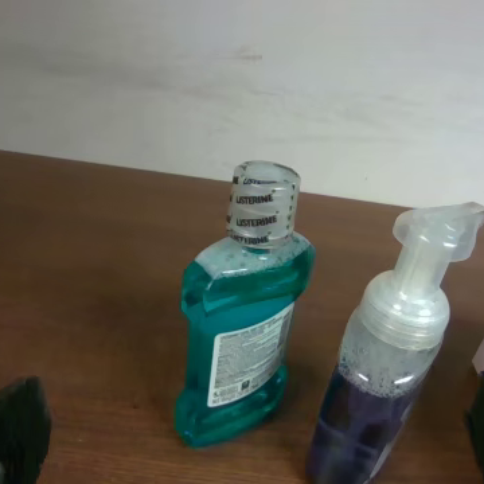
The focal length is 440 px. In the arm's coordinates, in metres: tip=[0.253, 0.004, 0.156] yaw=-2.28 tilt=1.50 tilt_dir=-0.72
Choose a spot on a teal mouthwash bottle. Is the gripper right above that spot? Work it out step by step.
Teal mouthwash bottle: at (245, 280)
Spot straight below the gripper: below the picture
Error right in the picture ≈ -0.003 m
Error up in the picture ≈ 0.103 m
Picture right, in the arm's axes = (cos(yaw), sin(yaw)) = (cos(-2.28), sin(-2.28)) = (-0.651, -0.759)
Picture up, in the arm's axes = (-sin(yaw), cos(yaw)) = (0.759, -0.651)
Move = error right · picture right + error up · picture up = -0.003 · (-0.651, -0.759) + 0.103 · (0.759, -0.651) = (0.080, -0.065) m
Target = tip + move = (0.253, 0.004) + (0.080, -0.065) = (0.333, -0.061) m
Length of the move = √(0.080² + (-0.065)²) = 0.103 m
Lined up (within 0.02 m)? 0.103 ≥ 0.02, so no
